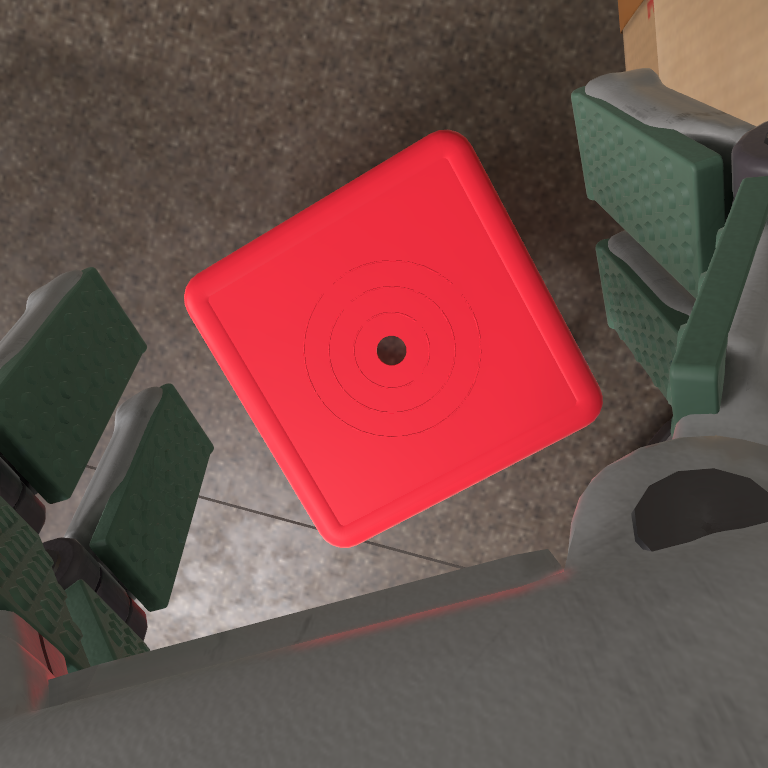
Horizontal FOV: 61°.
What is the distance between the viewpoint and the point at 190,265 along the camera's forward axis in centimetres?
91.3

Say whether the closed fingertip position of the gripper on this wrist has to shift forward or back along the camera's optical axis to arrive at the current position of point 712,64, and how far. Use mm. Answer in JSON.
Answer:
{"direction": "forward", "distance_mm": 156}

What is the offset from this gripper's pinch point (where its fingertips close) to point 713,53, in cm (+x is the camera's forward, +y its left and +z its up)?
(15.4, -14.7, 13.0)

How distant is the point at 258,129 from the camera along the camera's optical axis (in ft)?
2.884

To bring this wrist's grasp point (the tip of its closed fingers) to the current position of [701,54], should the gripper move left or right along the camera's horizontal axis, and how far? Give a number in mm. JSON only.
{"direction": "right", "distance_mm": 146}

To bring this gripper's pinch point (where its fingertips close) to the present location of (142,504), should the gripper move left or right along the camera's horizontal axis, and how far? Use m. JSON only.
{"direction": "left", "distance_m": 0.041}

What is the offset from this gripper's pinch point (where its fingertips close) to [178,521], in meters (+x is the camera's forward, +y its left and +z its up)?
(0.002, 0.038, -0.042)

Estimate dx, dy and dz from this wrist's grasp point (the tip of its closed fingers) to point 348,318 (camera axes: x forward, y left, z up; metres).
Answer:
(0.382, 0.024, 0.038)

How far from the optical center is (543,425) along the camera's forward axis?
513mm

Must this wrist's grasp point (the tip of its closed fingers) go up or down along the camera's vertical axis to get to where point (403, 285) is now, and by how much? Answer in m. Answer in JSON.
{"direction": "up", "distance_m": 0.063}

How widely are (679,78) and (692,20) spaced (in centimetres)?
2.5

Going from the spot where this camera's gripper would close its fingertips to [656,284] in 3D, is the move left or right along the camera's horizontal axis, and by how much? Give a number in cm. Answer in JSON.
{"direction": "right", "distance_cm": 5.0}

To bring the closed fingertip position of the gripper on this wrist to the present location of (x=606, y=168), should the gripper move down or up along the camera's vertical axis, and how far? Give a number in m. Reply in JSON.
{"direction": "up", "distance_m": 0.022}

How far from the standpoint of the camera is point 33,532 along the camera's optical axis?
0.090 metres

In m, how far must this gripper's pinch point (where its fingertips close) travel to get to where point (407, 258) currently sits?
0.382

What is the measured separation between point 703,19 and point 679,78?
0.028 metres

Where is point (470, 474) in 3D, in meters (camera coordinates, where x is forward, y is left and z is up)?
(0.523, -0.070, -0.073)

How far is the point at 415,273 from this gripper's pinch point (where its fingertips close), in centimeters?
38.2

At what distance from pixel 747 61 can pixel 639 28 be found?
17.1 cm

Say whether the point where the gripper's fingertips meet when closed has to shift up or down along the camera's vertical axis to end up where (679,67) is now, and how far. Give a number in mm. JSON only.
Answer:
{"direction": "up", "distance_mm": 137}
